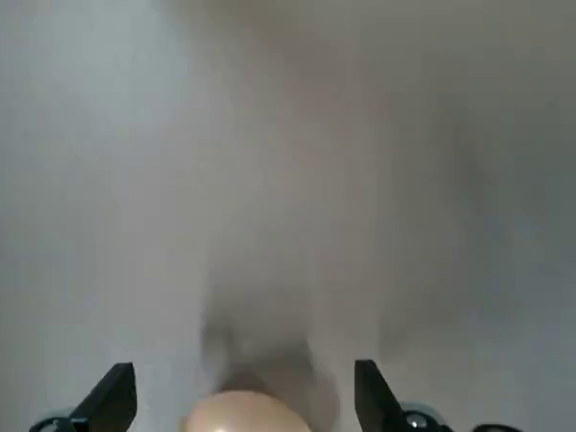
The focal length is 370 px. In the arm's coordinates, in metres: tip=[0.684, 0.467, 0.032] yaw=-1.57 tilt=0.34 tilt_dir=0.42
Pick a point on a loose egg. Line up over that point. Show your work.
Loose egg: pixel (243, 428)
Spot straight below the gripper: (256, 357)
Gap right in the picture ≈ 0.000 m
Gap up in the picture ≈ -0.022 m
Picture right, in the arm's axes = (cos(yaw), sin(yaw)) = (cos(-1.57), sin(-1.57)) = (0.001, -1.000)
Picture up, in the arm's axes = (-sin(yaw), cos(yaw)) = (1.000, 0.001)
Move = gap right × picture right + gap up × picture up = 0.000 × (0.001, -1.000) + (-0.022) × (1.000, 0.001) = (-0.022, 0.000) m
Target = tip + move = (0.684, 0.467) + (-0.022, 0.000) = (0.662, 0.467) m
Distance to move = √((-0.022)² + 0.000²) = 0.022 m
Lined up before the move (within 0.02 m)? 0.022 ≥ 0.02, so no
